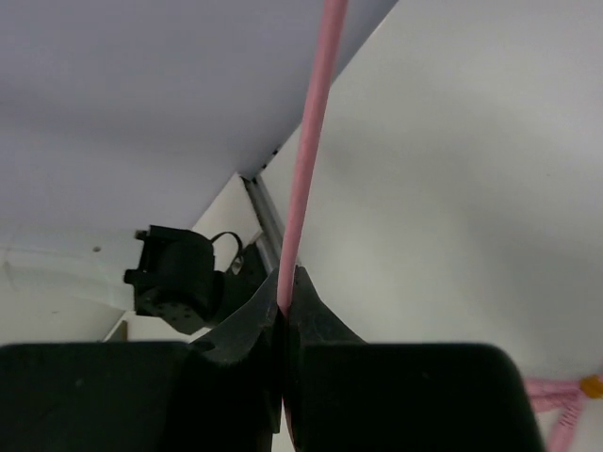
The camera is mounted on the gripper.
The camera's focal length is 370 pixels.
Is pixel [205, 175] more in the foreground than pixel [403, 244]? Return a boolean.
False
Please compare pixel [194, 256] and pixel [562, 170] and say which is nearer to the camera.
pixel [562, 170]
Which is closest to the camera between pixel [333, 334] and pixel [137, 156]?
pixel [333, 334]
